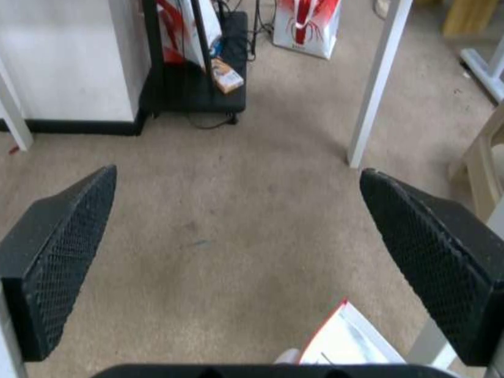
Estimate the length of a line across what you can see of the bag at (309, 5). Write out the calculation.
Actual span: about 27.9 cm
Endpoints: (278, 0), (340, 10)
Span in pixels = sqrt((340 - 278)^2 + (10 - 0)^2) = 63 px
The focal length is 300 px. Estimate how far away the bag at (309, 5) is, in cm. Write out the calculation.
Depth = focal length * actual span / span in pixels = 300 * 27.9 / 63 = 132.9 cm
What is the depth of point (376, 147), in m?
1.067
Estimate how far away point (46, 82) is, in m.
1.056
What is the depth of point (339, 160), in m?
1.037
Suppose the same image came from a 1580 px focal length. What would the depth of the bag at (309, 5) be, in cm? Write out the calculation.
Depth = focal length * actual span / span in pixels = 1580 * 27.9 / 63 = 699.7 cm
